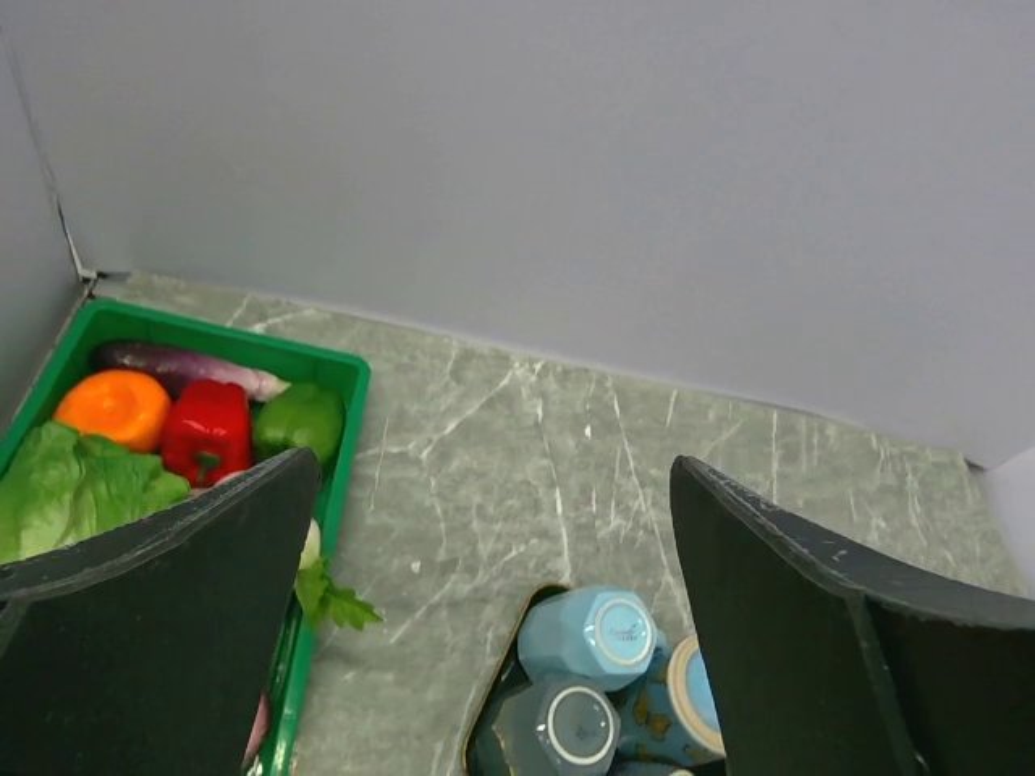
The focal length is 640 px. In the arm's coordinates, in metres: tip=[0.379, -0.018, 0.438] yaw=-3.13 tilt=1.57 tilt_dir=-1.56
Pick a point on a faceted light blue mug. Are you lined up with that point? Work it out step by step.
Faceted light blue mug: at (594, 634)
Going straight down, the gripper lands at: (320, 762)
Offset right in the image ≈ 0.166 m
Offset up in the image ≈ 0.075 m
Image right, in the arm's axes = (cos(yaw), sin(yaw)) = (cos(-3.13), sin(-3.13)) = (-1.000, -0.012)
Image up, in the arm's axes = (-sin(yaw), cos(yaw)) = (0.012, -1.000)
Move = offset right × image right + offset up × image up = 0.166 × (-1.000, -0.012) + 0.075 × (0.012, -1.000) = (-0.165, -0.077) m
New position = tip + move = (0.379, -0.018) + (-0.165, -0.077) = (0.214, -0.095) m
Length of the move = √((-0.165)² + (-0.077)²) = 0.182 m
Lined up (within 0.02 m)? 0.182 ≥ 0.02, so no
